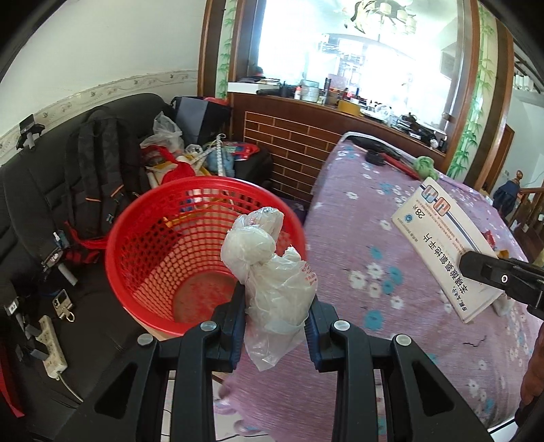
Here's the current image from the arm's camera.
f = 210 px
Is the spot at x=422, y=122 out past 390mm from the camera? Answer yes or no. Yes.
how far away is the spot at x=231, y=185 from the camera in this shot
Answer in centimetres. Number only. 26.7
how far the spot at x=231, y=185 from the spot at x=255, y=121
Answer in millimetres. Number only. 949
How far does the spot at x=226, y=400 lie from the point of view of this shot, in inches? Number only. 5.0
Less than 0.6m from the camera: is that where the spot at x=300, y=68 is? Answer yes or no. No.
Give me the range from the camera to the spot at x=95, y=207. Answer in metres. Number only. 0.508
